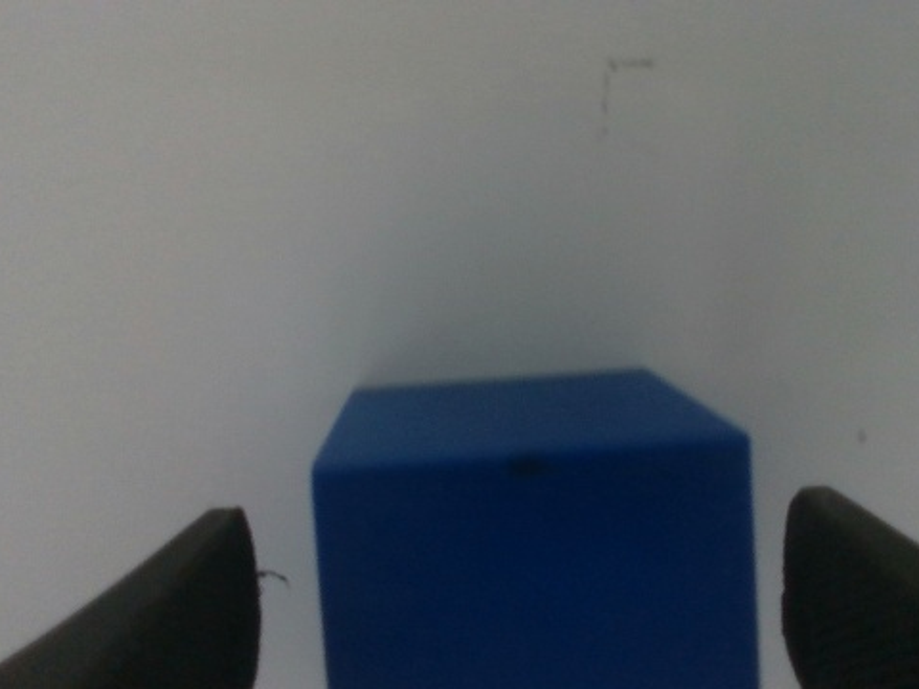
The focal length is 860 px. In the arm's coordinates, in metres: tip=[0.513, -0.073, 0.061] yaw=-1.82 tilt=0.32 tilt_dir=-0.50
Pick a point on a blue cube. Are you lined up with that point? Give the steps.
Blue cube: at (535, 531)
Where the gripper would land: (536, 557)
Gap right in the image ~ -0.002 m
Gap up in the image ~ 0.008 m
Image right, in the arm's axes = (cos(yaw), sin(yaw)) = (cos(-1.82), sin(-1.82)) = (-0.247, -0.969)
Image up, in the arm's axes = (-sin(yaw), cos(yaw)) = (0.969, -0.247)
Move = gap right * image right + gap up * image up = -0.002 * (-0.247, -0.969) + 0.008 * (0.969, -0.247) = (0.008, 0.000) m
Goal = tip + move = (0.513, -0.073) + (0.008, 0.000) = (0.521, -0.073) m
Length of the move = sqrt(0.008**2 + 0.000**2) = 0.008 m
Lined up (within 0.02 m)? 0.008 < 0.02, so yes
